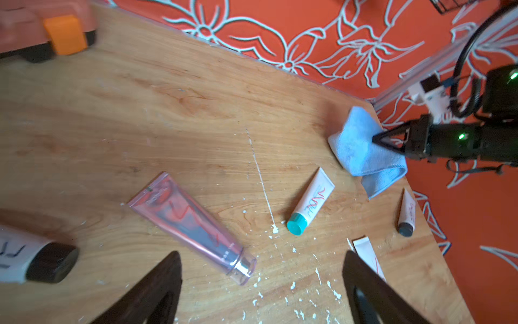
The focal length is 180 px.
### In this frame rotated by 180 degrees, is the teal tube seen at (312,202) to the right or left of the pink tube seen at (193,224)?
left

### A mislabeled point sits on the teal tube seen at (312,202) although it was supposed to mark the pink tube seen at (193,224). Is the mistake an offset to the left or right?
right

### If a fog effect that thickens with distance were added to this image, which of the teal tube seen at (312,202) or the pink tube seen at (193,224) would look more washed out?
the teal tube

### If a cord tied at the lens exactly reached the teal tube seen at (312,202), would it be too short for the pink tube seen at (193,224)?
no

